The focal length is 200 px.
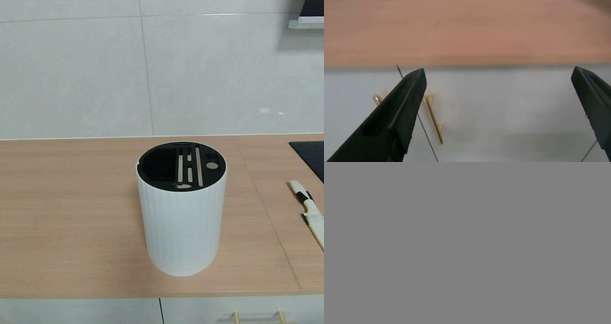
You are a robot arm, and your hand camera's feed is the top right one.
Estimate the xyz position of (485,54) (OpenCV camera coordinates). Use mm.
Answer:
(24, -33, 244)

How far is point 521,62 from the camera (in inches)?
9.63

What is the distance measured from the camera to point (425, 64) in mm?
261

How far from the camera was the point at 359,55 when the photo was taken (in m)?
0.266

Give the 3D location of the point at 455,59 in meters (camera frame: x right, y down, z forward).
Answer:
(-0.015, -0.028, 0.251)

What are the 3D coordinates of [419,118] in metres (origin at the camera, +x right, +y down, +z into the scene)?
(-0.088, 0.069, 0.379)

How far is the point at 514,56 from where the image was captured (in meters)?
0.241

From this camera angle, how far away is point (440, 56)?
0.252 m

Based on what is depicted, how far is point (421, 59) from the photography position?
25.5 centimetres

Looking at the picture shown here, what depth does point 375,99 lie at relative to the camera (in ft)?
1.106

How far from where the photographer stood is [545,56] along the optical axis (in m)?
0.237

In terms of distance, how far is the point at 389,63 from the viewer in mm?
265
